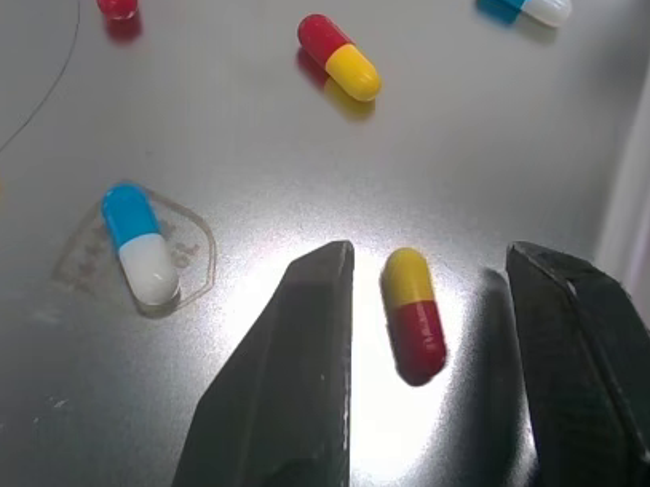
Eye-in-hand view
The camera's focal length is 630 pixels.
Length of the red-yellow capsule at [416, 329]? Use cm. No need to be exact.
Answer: 2 cm
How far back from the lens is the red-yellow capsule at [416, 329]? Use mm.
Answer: 97 mm
